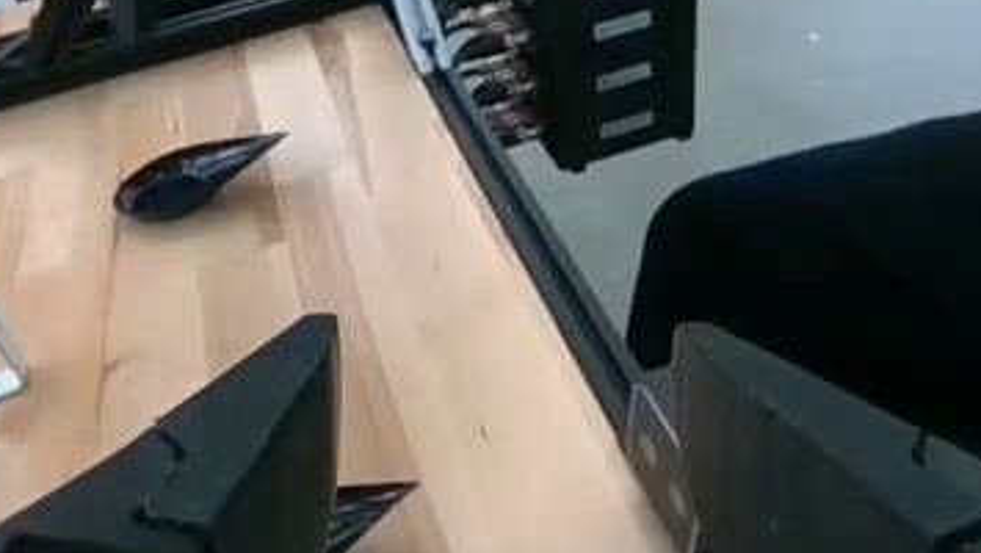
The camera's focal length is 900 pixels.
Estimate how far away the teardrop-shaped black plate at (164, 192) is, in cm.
46.3
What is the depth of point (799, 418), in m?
0.078
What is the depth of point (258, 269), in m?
0.417
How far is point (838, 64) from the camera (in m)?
1.885
